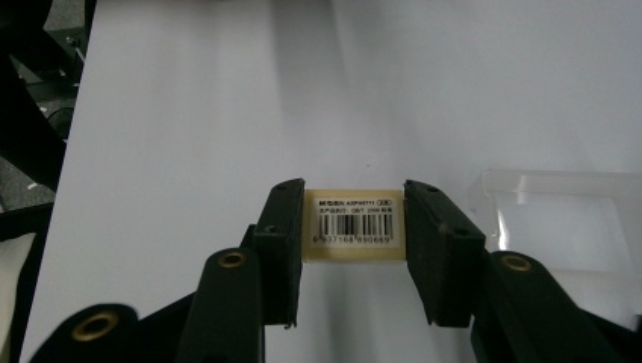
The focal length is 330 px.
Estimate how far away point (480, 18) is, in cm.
20.8
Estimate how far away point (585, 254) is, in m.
0.145
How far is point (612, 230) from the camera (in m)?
0.149
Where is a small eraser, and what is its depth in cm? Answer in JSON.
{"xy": [353, 230], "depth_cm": 8.9}
